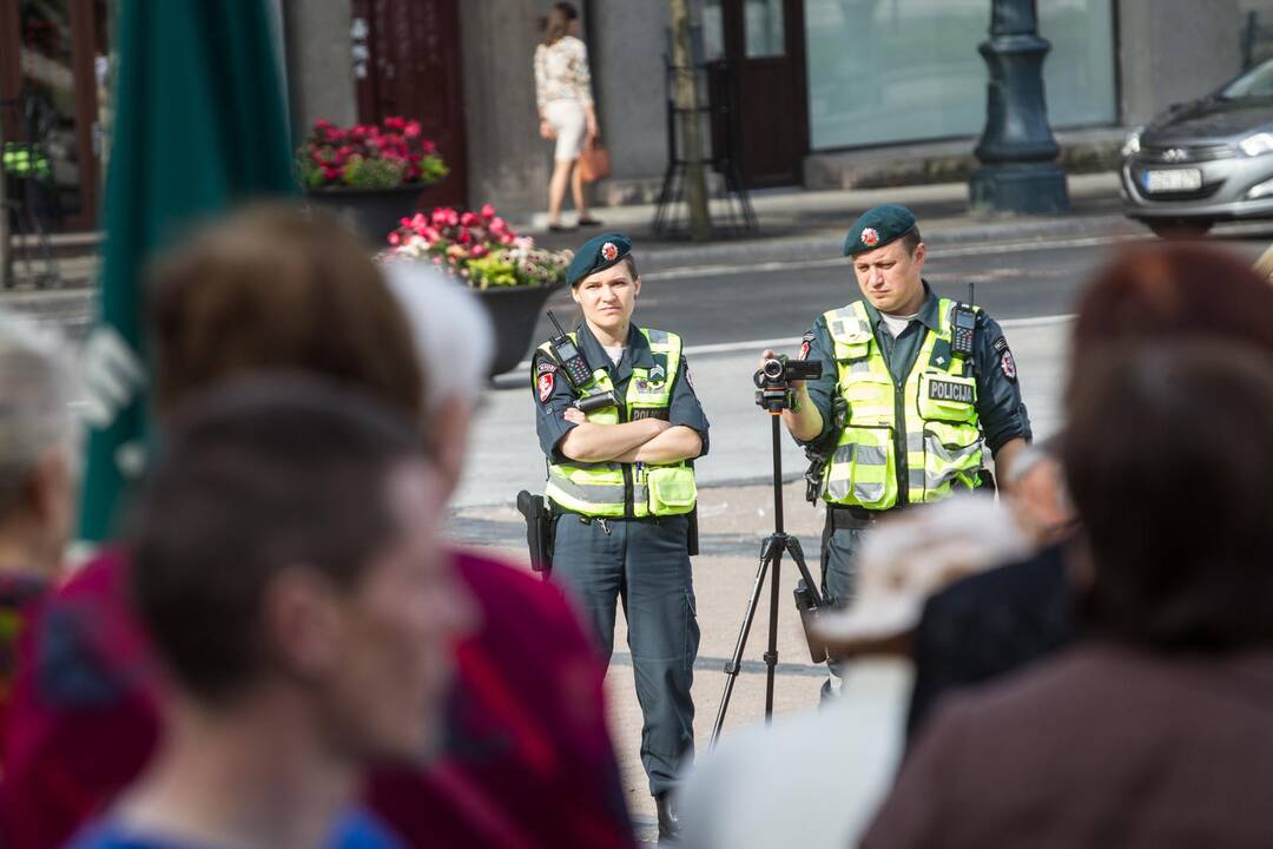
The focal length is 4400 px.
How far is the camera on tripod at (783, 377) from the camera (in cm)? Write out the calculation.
Opposite edges: (753, 375), (821, 375)
Physical size ≈ 19.4 cm
Size in the image = 821 − 753 = 68 px
Depth = focal length × physical size / size in the image = 4400 × 19.4 / 68 = 1255.3 cm
